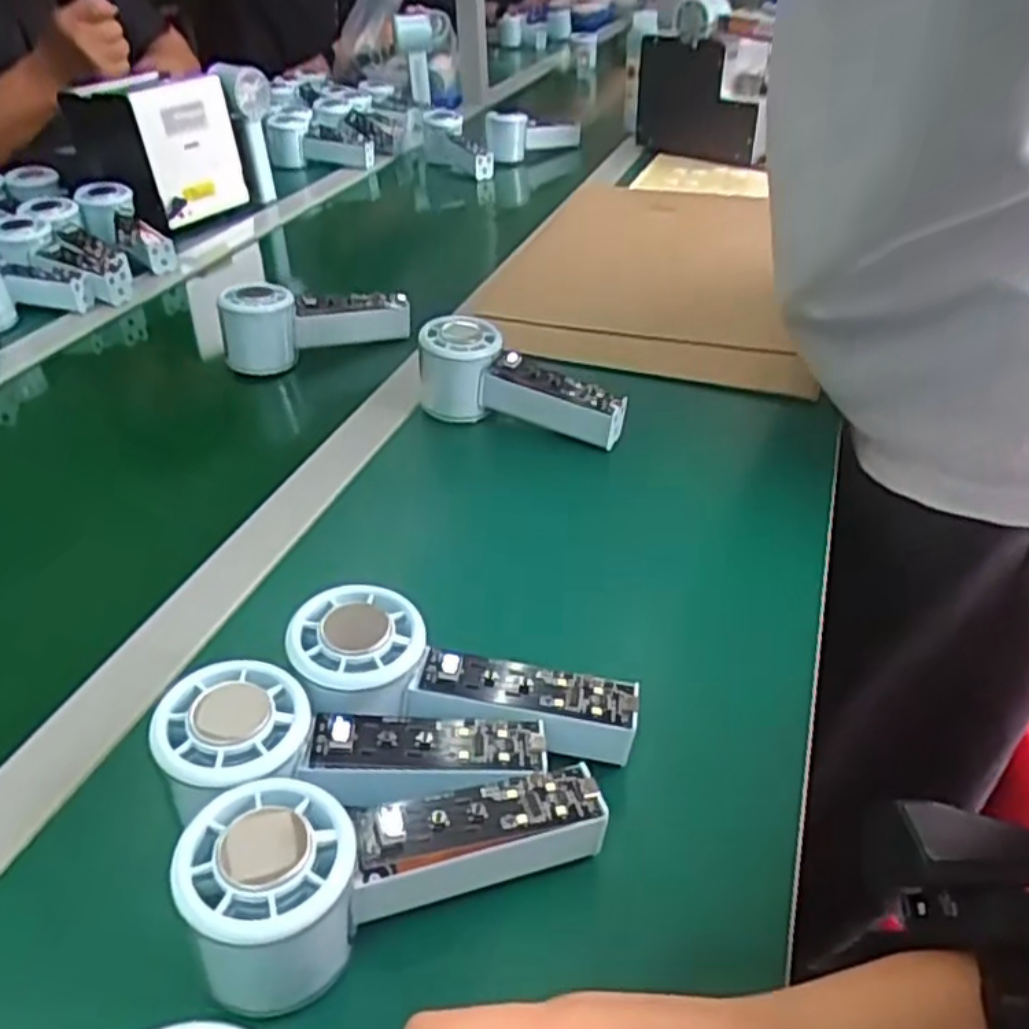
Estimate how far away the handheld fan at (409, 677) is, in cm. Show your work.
Opposite edges: (284, 637), (638, 702)
Physical size ≈ 15.6 cm
Apparent size = √((638 − 284)² + (702 − 637)²) = 360 px
Focal length ≈ 830 px
Depth = focal length × physical size ÷ apparent size = 830 × 15.6 ÷ 360 = 36.0 cm
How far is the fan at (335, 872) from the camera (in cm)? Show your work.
Opposite edges: (199, 964), (586, 765)
Physical size ≈ 15.8 cm
Apparent size = √((586 − 199)² + (964 − 765)²) = 435 px
Depth = focal length × physical size ÷ apparent size = 830 × 15.8 ÷ 435 = 30.1 cm
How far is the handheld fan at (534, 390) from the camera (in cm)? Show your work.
Opposite edges: (419, 362), (627, 399)
Physical size ≈ 15.0 cm
Apparent size = √((627 − 419)² + (399 − 362)²) = 211 px
Depth = focal length × physical size ÷ apparent size = 830 × 15.0 ÷ 211 = 59.0 cm
